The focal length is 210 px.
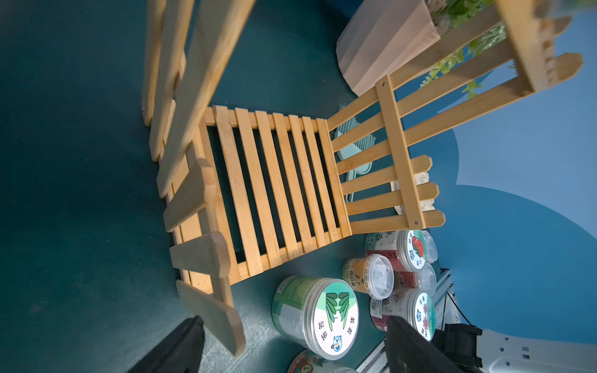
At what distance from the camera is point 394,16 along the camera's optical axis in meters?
0.355

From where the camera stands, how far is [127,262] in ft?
0.671

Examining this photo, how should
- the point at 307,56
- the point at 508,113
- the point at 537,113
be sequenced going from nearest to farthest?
the point at 307,56 < the point at 537,113 < the point at 508,113

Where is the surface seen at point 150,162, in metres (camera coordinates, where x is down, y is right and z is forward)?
(-0.041, -0.158, 0.228)

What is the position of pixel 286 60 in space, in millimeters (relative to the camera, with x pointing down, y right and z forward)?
(-237, -15, 372)

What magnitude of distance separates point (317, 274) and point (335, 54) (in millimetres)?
440

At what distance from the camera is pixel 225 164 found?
27.5cm

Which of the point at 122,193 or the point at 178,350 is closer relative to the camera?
the point at 178,350

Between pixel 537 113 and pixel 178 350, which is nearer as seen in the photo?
pixel 178 350

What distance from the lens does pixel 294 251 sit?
301 millimetres

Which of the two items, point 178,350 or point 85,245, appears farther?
point 85,245

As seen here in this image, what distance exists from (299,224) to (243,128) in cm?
14.9

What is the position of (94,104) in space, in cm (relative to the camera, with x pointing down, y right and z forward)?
(-9.2, -19.8, 20.7)

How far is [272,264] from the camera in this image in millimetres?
276

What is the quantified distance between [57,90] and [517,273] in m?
0.920

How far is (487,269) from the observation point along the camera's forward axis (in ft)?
1.948

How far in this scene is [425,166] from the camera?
0.275 metres

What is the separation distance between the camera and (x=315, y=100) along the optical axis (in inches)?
15.93

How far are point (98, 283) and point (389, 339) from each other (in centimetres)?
24.1

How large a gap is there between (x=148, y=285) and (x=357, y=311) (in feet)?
0.786

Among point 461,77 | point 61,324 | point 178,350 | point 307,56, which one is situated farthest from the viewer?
point 307,56

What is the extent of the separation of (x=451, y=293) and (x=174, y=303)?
0.774m

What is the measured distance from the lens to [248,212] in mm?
267
